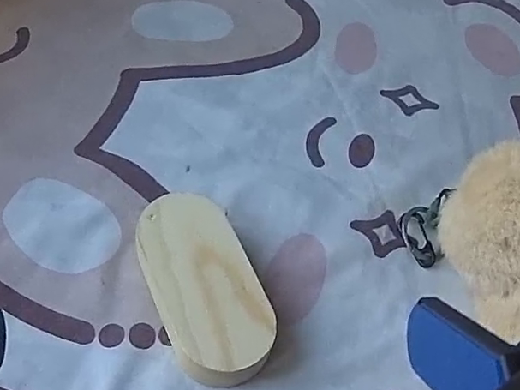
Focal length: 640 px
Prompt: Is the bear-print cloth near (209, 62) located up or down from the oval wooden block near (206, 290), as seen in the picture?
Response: up

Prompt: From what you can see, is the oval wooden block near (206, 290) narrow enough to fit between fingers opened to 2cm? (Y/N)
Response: N

